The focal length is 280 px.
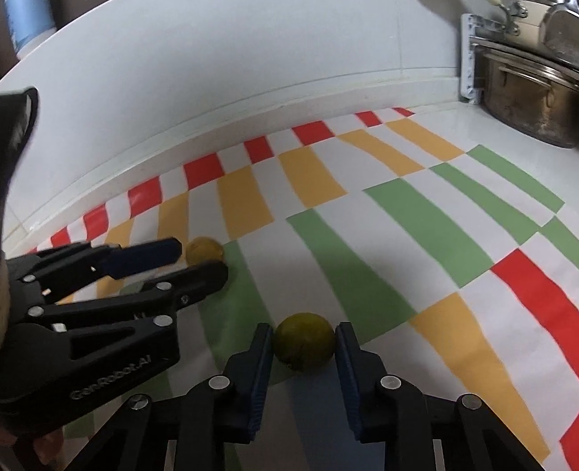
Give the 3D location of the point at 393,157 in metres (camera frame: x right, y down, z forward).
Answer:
(0.102, -0.078, 0.251)

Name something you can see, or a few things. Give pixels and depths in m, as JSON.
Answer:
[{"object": "greenish-yellow fruit", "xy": [303, 342], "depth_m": 0.108}]

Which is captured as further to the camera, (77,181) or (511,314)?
(77,181)

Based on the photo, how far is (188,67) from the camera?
248 mm

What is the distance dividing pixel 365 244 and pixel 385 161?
4.50 inches

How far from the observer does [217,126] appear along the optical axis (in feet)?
0.963

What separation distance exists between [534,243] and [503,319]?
0.079 meters

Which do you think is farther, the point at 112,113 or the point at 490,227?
the point at 112,113

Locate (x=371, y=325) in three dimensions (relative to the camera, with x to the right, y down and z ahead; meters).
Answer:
(0.042, 0.046, 0.133)

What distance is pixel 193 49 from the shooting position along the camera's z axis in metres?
0.237

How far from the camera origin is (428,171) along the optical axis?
0.742ft

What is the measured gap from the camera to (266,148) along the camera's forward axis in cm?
30.1

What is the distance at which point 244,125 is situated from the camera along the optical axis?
300mm

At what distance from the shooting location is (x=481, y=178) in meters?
0.204

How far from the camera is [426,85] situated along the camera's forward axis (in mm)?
343

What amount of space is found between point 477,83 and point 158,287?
51.8 centimetres

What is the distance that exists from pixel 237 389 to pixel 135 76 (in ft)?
1.021
